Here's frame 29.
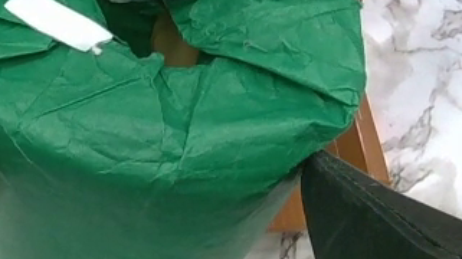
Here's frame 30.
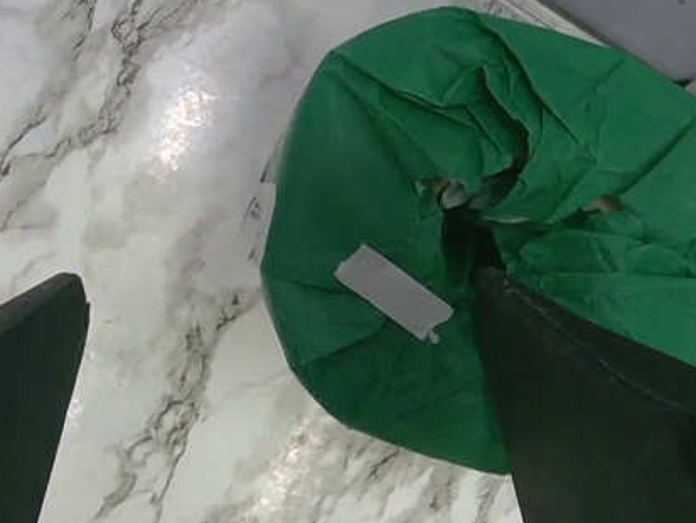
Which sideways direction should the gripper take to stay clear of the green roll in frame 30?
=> left
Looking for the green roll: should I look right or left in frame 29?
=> left
